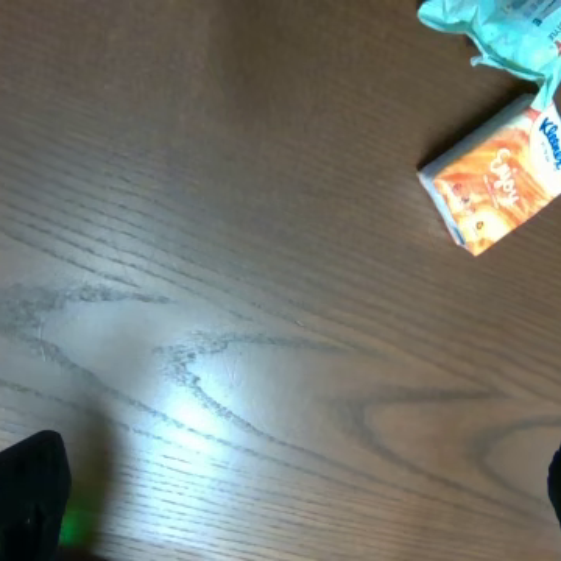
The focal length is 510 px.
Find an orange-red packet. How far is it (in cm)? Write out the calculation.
Position in the image: (499, 176)
Edge pixels: (476, 133), (533, 213)
Size in pixels = √((533 - 476)² + (213 - 133)²) = 98 px
Actual size ≈ 5.3 cm
Distance from the camera = focal length × actual size / size in pixels = 510 × 5.3 / 98 = 27.6 cm
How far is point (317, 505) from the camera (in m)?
0.338
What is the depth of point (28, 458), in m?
0.084
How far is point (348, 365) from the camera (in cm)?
31.0
